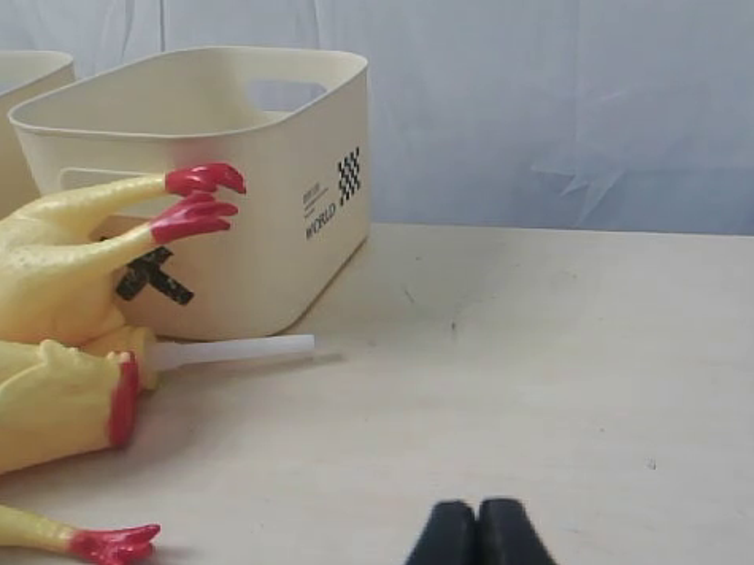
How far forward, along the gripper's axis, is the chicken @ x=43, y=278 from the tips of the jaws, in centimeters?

30.0 cm

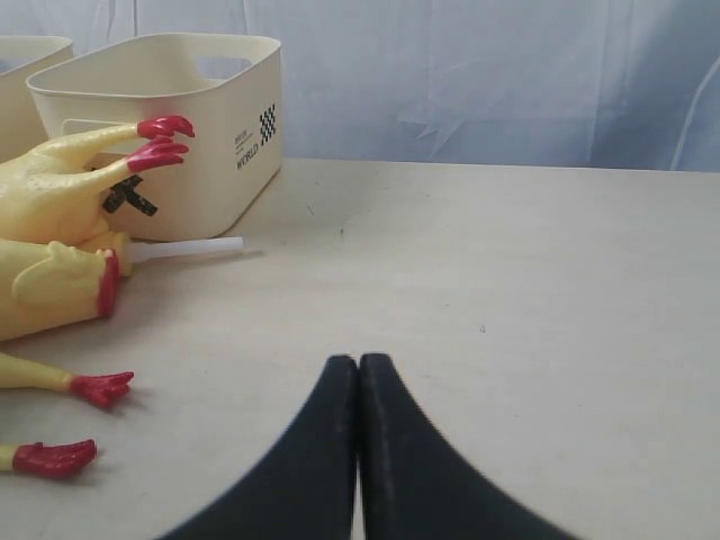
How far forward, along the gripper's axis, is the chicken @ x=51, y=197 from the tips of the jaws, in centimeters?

30.0 cm

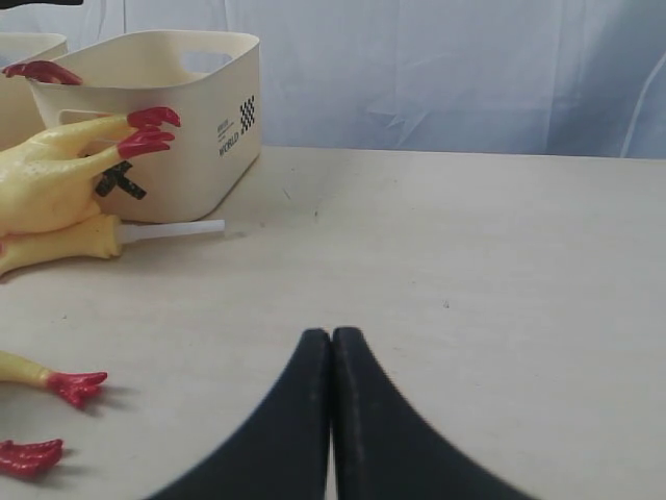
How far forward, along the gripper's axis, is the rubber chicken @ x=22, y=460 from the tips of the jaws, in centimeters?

12.7 cm

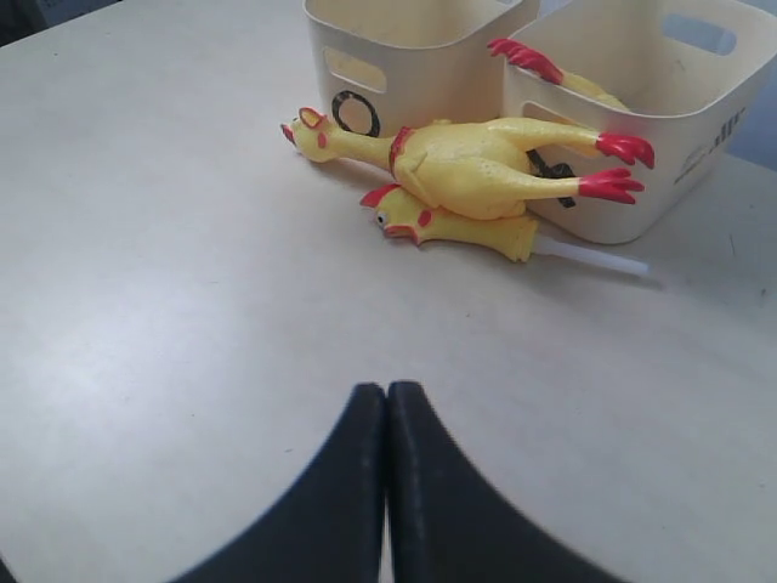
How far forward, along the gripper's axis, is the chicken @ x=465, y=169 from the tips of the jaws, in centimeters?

38.1 cm

